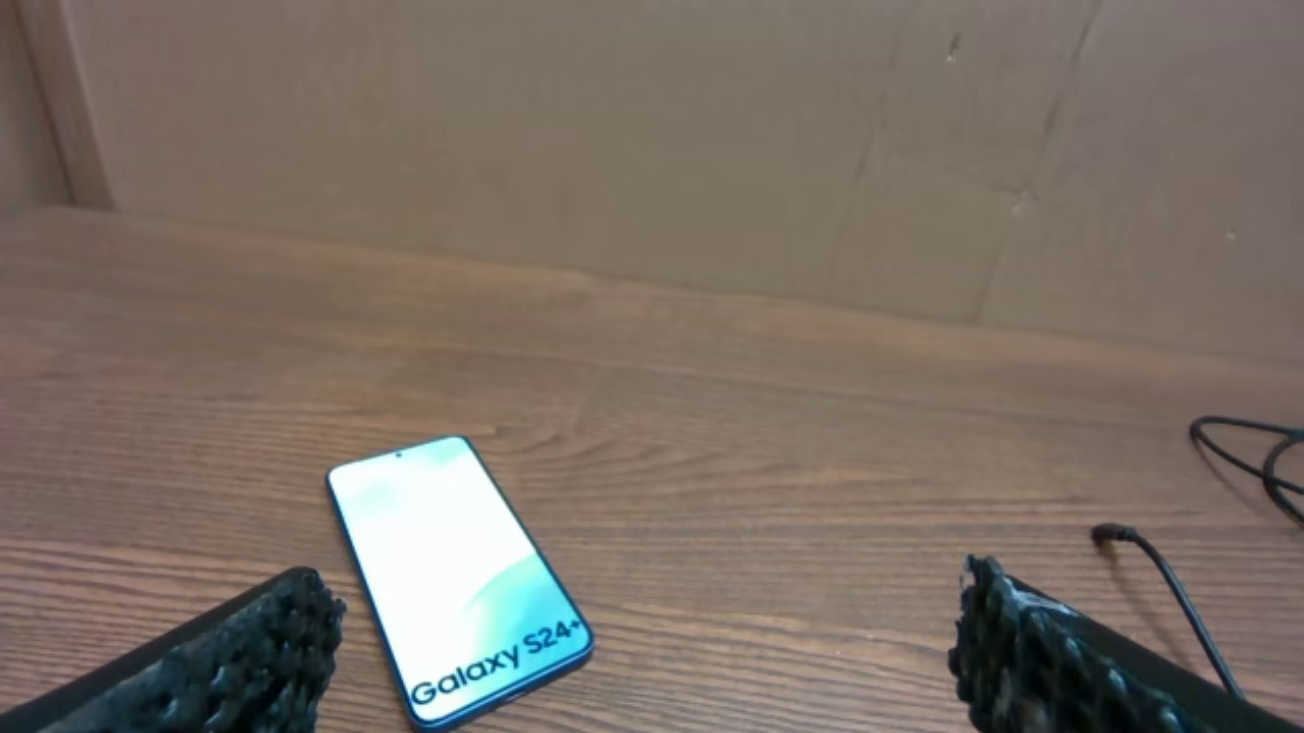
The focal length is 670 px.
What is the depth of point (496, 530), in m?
0.32
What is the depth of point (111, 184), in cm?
59.9
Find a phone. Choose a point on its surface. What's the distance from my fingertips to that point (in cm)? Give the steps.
Where the fingertips would meet: pixel (647, 602), depth: about 9.5 cm
Phone: pixel (485, 634), depth: about 26.7 cm
Ahead = object depth - fingertip depth = 26.7 - 9.5 = 17.2 cm
Right of the fingertips: about -6.7 cm
Down from the fingertips: about 7.4 cm
Total distance = sqrt(ahead^2 + right^2 + down^2) = sqrt(17.2^2 + (-6.7)^2 + 7.4^2) = 19.9 cm
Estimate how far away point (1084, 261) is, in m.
0.61
